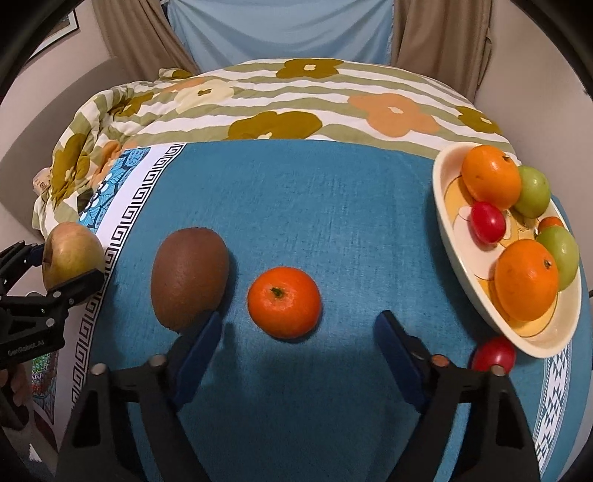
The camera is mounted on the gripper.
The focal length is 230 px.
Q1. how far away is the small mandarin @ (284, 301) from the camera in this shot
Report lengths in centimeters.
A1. 10.6 centimeters

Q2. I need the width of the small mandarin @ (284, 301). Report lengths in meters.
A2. 0.038 meters

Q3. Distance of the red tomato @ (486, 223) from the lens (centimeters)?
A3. 12.0 centimeters

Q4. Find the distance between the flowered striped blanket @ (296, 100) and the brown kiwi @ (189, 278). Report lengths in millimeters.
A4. 675 millimeters

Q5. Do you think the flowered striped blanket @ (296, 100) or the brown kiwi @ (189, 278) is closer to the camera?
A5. the brown kiwi

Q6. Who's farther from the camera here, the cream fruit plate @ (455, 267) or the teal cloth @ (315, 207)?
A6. the teal cloth

